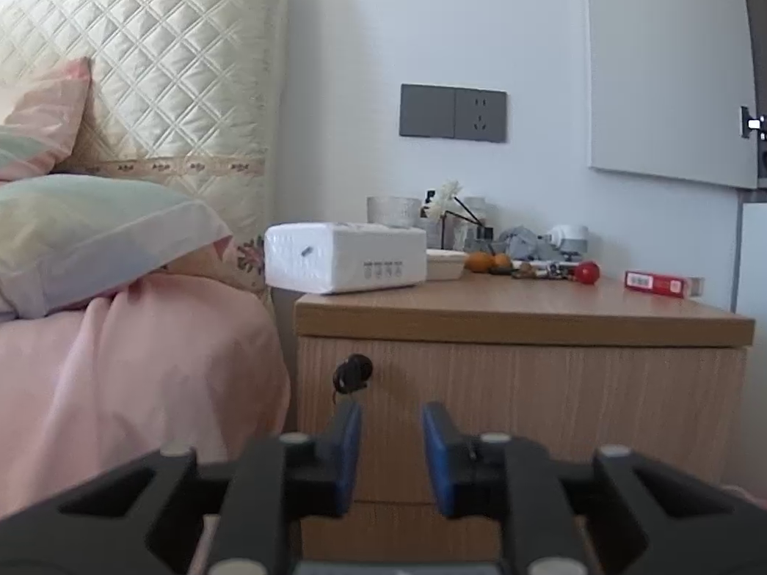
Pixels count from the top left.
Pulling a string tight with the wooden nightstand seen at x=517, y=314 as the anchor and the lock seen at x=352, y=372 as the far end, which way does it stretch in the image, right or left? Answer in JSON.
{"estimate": "left"}

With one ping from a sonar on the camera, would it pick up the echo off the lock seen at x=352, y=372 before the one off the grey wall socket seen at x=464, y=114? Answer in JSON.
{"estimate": "yes"}

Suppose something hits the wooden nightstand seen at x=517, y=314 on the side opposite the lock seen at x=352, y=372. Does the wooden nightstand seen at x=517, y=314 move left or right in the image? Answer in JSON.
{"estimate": "left"}

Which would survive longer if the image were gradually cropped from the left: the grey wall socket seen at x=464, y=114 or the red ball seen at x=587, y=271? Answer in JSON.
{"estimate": "the red ball"}

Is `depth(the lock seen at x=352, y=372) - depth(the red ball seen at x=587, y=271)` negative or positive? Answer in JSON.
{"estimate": "negative"}

